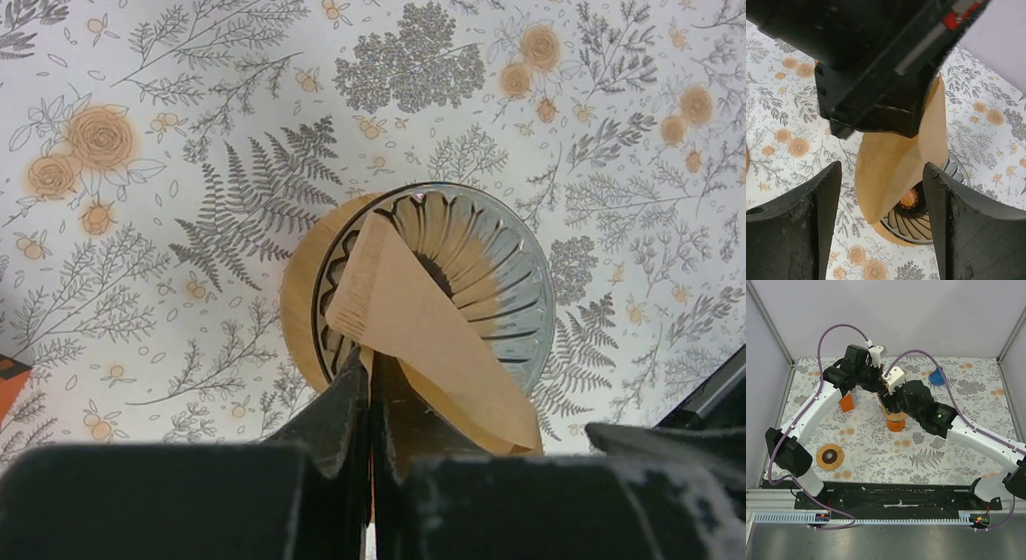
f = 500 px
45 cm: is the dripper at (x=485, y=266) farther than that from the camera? no
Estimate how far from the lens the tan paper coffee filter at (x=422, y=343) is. The tan paper coffee filter at (x=422, y=343) sits about 14.8 cm away.
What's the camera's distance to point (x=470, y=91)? I'd estimate 42.8 cm.
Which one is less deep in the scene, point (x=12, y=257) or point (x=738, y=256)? Point (x=12, y=257) is nearer.
